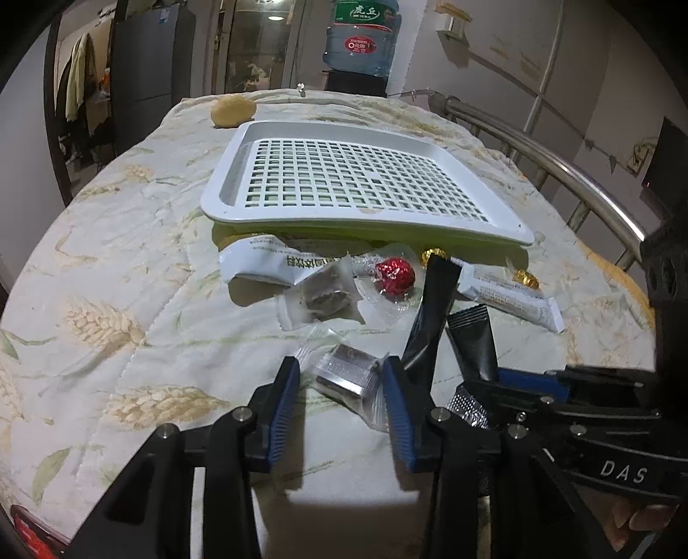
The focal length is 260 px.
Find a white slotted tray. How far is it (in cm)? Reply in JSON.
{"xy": [280, 171], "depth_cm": 24.2}
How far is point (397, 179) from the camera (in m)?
0.288
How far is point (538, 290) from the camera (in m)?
0.203
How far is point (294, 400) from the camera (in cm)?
10.6
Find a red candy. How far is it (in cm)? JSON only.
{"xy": [395, 274], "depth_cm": 16.4}
